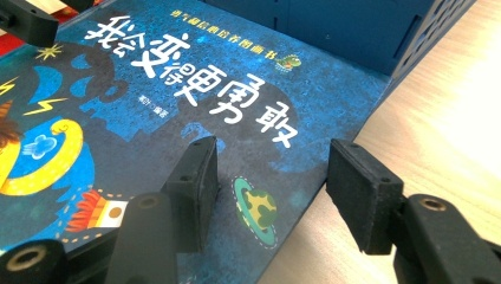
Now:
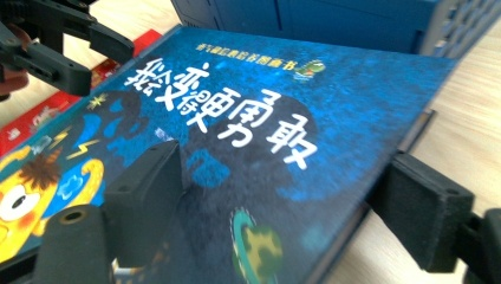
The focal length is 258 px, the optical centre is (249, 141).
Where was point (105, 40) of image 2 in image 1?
out of view
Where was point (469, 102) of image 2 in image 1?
[430, 92]
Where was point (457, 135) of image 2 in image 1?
[421, 119]
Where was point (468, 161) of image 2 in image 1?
[428, 141]
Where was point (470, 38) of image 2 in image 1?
[435, 37]
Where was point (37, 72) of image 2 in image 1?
out of view
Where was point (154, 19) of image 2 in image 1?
out of view
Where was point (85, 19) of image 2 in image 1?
out of view
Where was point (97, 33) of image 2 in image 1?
out of view
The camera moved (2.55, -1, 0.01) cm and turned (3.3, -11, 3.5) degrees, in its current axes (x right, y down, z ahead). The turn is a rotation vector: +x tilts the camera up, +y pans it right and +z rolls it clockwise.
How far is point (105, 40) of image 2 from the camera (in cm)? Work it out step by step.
Same point in image 1: out of view, so can't triangulate
Depth by eye ≈ 21.3 cm
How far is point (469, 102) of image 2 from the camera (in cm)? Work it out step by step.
Same point in image 1: (430, 92)
Lens distortion: small
Corrected for the turn = (430, 92) rotated by (-3.3, 11, -3.5) degrees = (510, 86)
Disparity in x = 510 - 469 = 41 px
Pixels from centre = 510 - 249 = 261 px
Depth = (focal length × move right - pixels from centre × move ahead) / disparity = (258 × 2.55 - 261 × 0.01) / 41 = (657.9 - 2.61) / 41 = 655.29 / 41 = 16.0 cm
